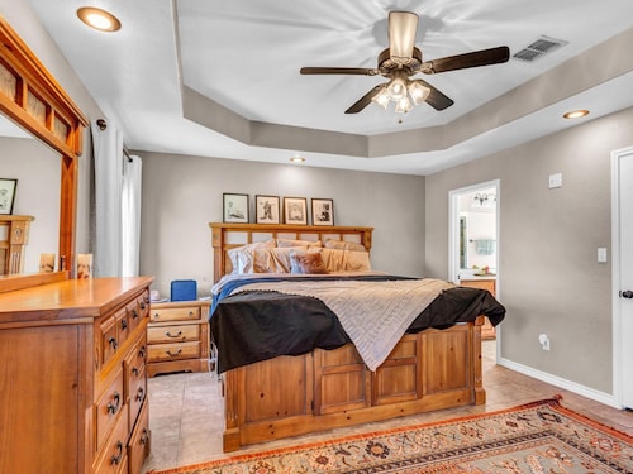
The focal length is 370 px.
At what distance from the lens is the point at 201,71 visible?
2967 millimetres

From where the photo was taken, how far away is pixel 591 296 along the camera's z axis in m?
3.06

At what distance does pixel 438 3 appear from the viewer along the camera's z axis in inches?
82.9

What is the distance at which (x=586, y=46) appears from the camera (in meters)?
2.50

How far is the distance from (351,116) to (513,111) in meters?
1.56

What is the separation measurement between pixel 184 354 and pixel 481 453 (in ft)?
9.38

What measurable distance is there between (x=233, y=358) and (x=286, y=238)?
265 centimetres

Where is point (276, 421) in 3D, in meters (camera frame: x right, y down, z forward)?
(-0.25, 1.20, 2.39)

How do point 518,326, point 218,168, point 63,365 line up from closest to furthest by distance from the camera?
point 63,365 → point 518,326 → point 218,168

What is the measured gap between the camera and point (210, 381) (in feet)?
11.7

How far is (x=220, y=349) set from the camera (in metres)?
2.19

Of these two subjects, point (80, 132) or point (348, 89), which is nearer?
point (80, 132)

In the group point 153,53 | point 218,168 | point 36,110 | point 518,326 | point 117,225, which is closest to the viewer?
point 36,110

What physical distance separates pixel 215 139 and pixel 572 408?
4.01m

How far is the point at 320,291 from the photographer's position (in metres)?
2.70

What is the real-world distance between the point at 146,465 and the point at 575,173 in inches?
157

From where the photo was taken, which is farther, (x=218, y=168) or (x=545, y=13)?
(x=218, y=168)

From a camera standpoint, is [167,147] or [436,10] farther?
[167,147]

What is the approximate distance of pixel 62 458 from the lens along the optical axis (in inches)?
42.8

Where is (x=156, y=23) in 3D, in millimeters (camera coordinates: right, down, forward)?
(-814, -1095, 1966)

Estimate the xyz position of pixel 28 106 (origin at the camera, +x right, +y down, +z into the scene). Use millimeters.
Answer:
(-1327, -601, 1795)

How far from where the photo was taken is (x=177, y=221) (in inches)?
176

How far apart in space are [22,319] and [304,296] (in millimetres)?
1646
